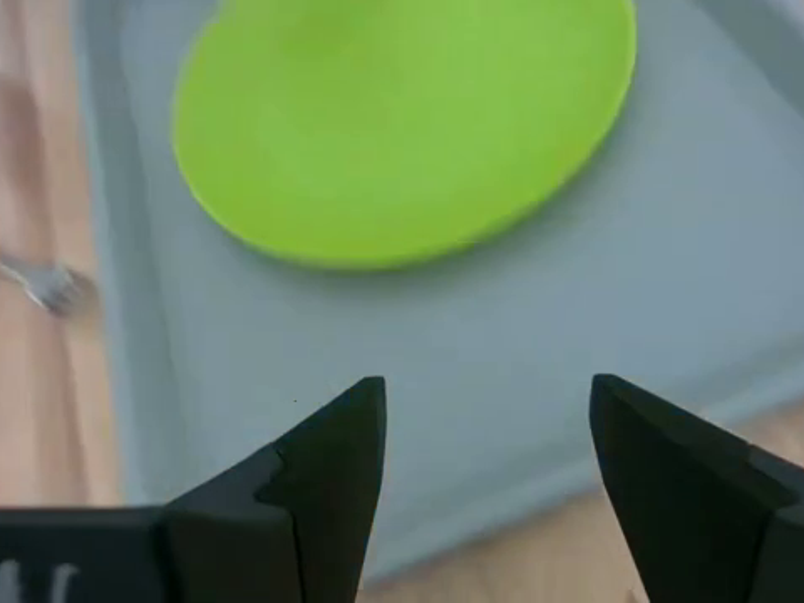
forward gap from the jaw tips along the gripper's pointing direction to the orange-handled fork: 7.2 inches
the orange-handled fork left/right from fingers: 8.7 inches left
